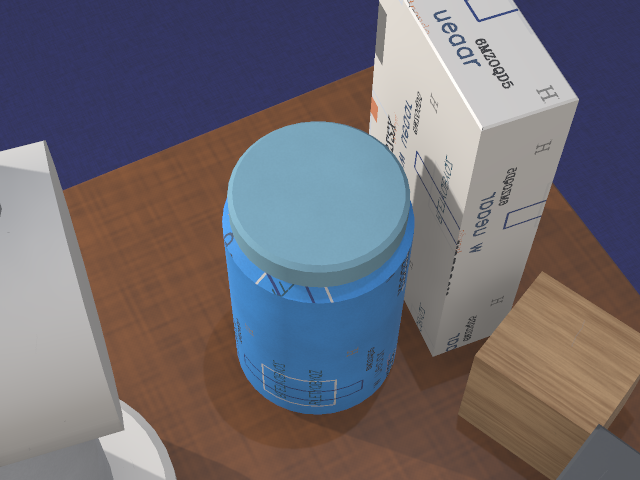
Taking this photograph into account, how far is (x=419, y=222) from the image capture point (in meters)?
0.490

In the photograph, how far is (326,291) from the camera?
0.425 m

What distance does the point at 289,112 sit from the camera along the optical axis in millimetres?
618

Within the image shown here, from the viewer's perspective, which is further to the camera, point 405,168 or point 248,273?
point 405,168

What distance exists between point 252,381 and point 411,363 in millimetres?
78

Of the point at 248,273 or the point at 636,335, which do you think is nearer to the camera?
the point at 248,273

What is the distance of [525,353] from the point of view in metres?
0.471

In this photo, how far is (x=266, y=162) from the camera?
0.436m

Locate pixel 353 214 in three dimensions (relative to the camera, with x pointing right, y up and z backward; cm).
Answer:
(1.3, 1.0, -42.4)

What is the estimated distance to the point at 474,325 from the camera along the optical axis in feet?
1.727

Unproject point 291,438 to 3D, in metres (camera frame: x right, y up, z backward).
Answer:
(-0.013, -0.092, -0.516)

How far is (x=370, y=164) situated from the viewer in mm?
436

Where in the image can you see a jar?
[317,264]

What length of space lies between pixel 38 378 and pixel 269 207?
15.1 centimetres

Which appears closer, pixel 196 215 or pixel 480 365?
pixel 480 365

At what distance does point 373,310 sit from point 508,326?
0.068m

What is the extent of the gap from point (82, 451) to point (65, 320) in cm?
11.9

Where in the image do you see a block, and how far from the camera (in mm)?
[551, 375], 466 mm

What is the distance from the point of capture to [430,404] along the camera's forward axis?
1.725 feet
